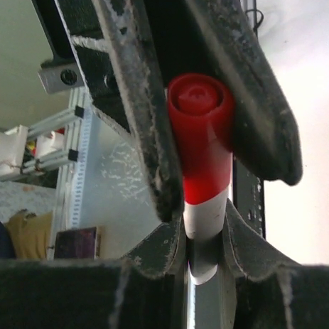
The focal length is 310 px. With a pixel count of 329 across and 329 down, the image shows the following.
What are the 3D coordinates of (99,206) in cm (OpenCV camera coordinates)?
(-14.1, 9.4, 71.0)

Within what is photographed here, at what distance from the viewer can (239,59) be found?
2.54 inches

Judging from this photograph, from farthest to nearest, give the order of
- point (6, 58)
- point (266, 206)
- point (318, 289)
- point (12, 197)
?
point (12, 197)
point (6, 58)
point (266, 206)
point (318, 289)

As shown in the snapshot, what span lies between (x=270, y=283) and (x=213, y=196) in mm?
53

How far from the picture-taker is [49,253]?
30.92 inches

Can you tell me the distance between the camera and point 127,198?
0.651m

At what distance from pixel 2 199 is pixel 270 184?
1886mm

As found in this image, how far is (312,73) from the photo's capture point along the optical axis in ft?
1.444

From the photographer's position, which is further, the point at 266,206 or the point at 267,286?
the point at 266,206

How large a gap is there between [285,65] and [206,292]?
38.2cm

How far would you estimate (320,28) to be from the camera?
449 mm

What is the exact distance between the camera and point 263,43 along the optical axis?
51.7cm

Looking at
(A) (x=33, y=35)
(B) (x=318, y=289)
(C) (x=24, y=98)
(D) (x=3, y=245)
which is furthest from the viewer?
(C) (x=24, y=98)

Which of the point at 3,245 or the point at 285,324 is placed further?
the point at 3,245

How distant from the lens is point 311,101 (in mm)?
431

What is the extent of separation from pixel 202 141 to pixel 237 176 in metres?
0.425

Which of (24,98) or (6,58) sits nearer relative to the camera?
(6,58)

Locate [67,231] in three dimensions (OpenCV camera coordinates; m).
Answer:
(-0.223, 0.156, 0.752)

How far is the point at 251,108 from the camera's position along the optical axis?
63 millimetres

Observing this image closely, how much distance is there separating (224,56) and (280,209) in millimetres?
399

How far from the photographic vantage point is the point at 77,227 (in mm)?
749

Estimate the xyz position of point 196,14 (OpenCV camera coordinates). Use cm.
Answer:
(0.8, -3.5, 7.2)

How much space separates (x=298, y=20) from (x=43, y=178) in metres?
2.109
